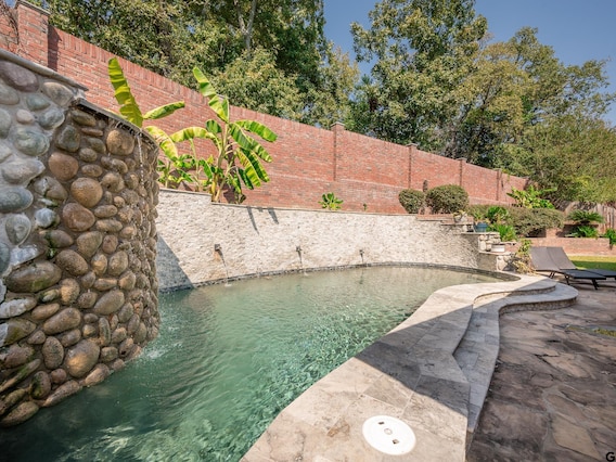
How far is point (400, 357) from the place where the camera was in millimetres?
2614

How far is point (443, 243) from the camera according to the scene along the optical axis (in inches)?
446

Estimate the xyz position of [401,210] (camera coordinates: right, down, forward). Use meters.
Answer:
(5.15, -1.09, 15.07)

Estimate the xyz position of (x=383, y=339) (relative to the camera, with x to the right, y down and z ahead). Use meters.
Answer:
(0.83, 1.20, 3.03)

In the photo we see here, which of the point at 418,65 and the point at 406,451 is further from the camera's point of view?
the point at 418,65

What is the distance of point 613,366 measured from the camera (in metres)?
2.91

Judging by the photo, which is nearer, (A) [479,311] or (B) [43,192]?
(B) [43,192]

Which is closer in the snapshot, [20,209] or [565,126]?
[20,209]

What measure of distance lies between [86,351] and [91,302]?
17.6 inches

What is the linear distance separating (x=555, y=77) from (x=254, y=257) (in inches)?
1250

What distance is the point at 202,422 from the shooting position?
2314mm

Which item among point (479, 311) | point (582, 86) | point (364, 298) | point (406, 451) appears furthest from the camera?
point (582, 86)

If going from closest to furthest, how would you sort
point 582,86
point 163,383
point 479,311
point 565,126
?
point 163,383
point 479,311
point 565,126
point 582,86

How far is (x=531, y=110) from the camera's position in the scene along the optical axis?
26.0 m

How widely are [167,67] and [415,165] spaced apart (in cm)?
1381

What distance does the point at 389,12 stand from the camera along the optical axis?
67.3ft

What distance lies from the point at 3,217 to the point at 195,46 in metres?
15.0

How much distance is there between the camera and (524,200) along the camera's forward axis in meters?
17.6

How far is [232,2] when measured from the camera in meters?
16.9

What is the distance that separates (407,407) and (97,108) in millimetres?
3660

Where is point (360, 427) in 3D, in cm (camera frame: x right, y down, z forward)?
(32, 119, 167)

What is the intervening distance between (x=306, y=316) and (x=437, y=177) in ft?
48.4

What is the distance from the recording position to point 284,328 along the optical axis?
175 inches
